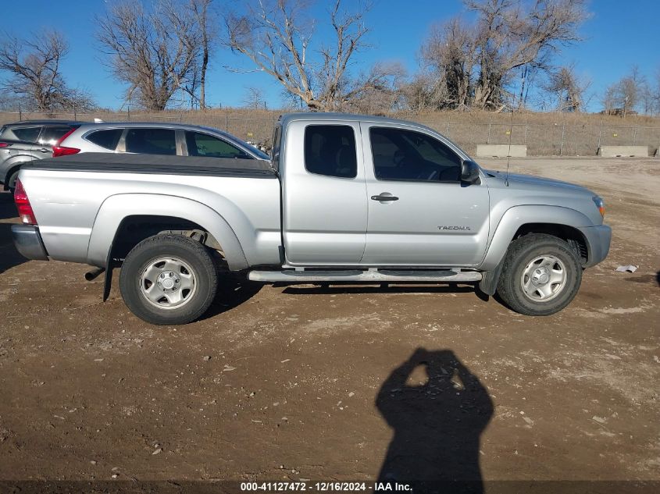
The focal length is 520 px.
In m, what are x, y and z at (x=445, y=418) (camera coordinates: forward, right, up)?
(3.47, 0.77, -1.14)

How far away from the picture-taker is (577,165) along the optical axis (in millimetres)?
25078

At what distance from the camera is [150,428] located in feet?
10.8

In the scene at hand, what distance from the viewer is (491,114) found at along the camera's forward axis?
43938 mm

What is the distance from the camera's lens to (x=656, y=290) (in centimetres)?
639

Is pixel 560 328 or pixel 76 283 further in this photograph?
pixel 76 283

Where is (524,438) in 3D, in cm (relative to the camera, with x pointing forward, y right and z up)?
(329, 123, -121)

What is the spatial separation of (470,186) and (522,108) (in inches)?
1887

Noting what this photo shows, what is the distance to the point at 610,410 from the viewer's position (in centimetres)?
362

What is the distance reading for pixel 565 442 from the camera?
10.7 feet

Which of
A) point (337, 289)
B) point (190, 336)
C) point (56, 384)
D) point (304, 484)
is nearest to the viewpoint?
point (304, 484)

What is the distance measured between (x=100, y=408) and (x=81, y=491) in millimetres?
853

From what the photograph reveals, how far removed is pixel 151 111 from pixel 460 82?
28.0 m

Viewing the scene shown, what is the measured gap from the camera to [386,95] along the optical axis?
38031mm

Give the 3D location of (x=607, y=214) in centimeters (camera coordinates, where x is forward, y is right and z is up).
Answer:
(1177, 626, 74)

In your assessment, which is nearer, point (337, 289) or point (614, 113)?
point (337, 289)

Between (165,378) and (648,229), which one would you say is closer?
(165,378)

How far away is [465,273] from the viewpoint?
5238 millimetres

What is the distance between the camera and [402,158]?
5.23m

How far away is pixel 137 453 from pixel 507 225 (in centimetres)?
378

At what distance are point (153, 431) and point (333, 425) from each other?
1136mm

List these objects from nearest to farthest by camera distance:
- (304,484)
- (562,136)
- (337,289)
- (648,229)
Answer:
1. (304,484)
2. (337,289)
3. (648,229)
4. (562,136)

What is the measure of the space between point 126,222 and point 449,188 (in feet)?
9.95
